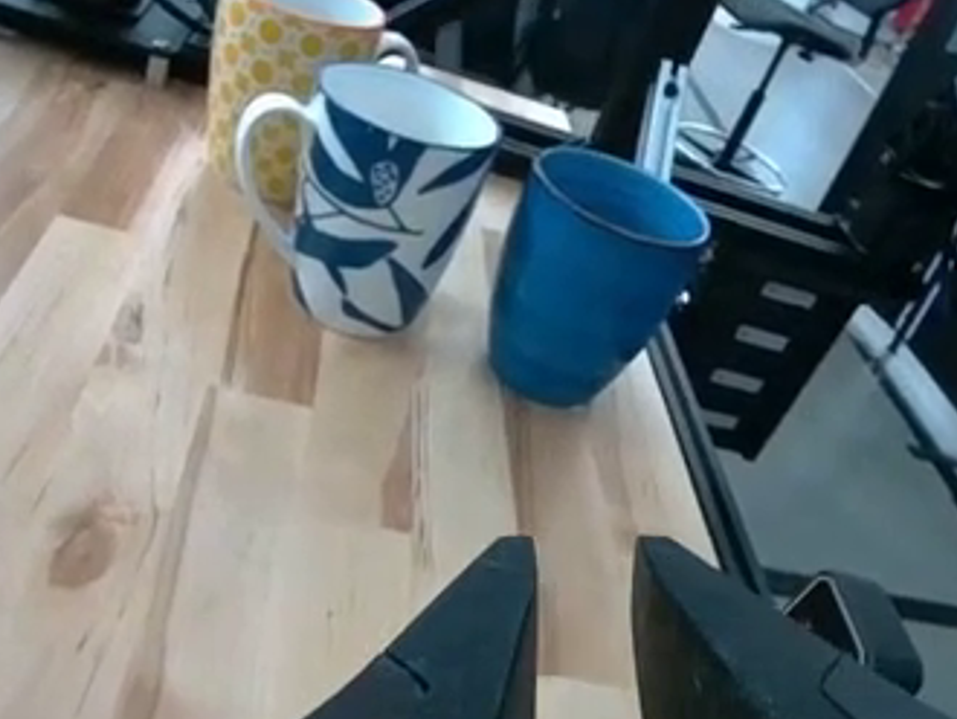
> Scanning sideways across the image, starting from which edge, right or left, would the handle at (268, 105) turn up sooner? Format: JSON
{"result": "left"}
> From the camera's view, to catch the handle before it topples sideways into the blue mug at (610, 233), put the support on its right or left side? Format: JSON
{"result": "right"}
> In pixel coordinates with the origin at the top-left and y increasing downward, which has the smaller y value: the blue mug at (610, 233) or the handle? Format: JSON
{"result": "the handle"}
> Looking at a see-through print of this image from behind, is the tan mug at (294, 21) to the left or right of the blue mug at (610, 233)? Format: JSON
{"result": "right"}
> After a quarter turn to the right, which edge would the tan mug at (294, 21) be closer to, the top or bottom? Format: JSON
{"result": "top"}
